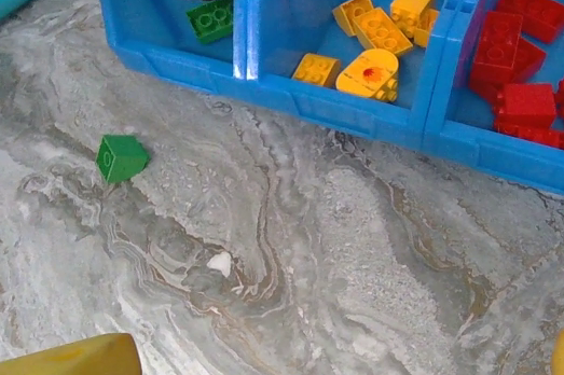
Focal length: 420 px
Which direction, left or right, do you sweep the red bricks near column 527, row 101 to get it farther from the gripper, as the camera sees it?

right

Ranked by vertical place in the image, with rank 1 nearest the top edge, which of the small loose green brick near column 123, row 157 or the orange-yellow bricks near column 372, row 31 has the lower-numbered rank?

the orange-yellow bricks

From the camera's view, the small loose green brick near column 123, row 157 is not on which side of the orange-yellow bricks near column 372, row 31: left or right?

right

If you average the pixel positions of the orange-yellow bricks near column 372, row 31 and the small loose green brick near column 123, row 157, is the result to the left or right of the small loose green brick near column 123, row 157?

right

